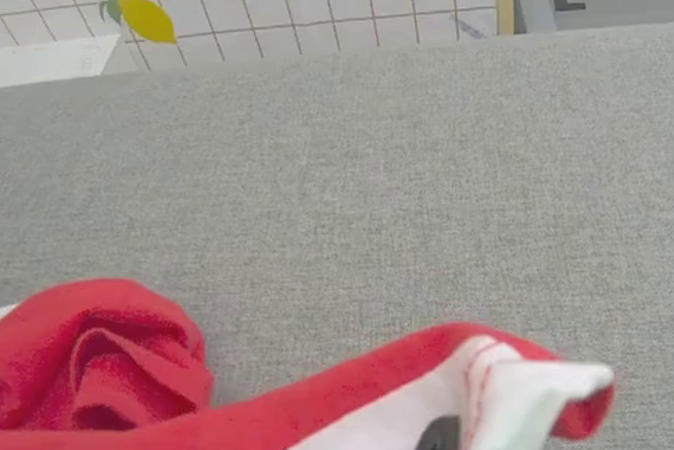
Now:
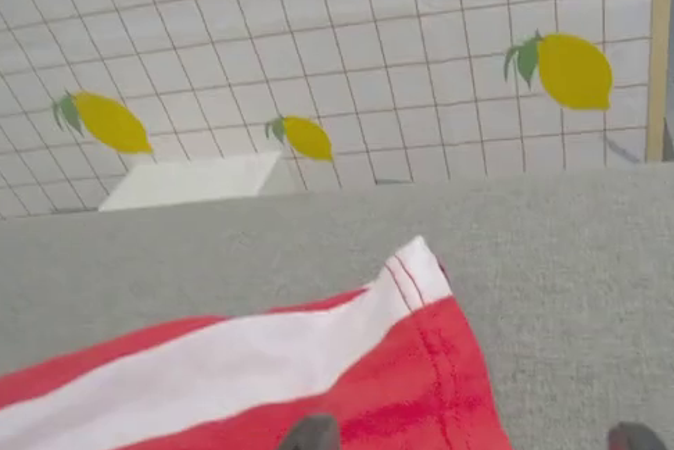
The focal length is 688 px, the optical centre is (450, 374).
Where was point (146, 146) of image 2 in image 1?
out of view
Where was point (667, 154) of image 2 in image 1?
[518, 36]
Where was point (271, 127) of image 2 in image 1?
[105, 7]
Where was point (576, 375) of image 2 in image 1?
[369, 228]
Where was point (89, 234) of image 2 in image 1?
out of view
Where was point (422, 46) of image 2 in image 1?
out of view
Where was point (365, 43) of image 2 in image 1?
out of view
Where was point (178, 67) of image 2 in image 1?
out of view
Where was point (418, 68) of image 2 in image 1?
out of view
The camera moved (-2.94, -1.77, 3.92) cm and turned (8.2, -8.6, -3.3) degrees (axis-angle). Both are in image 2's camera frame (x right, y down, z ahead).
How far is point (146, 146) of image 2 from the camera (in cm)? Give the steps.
In image 1: out of view, so can't triangulate
Depth by eye ≈ 88.3 cm
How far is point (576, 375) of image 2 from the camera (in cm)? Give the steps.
In image 1: (369, 228)
Lens distortion: small
With the camera's turn undone = (369, 228) rotated by (-8.2, 8.6, 3.3) degrees = (479, 328)
Disparity in x = 479 - 576 = -97 px
Pixels from centre = 479 - 450 = 29 px
Depth = (focal length * move right - pixels from centre * move ahead) / disparity = (688 * (-2.94) - 29 * 3.92) / (-97) = (-2022.72 - 113.68) / (-97) = -2136.4 / (-97) = 22.0 cm
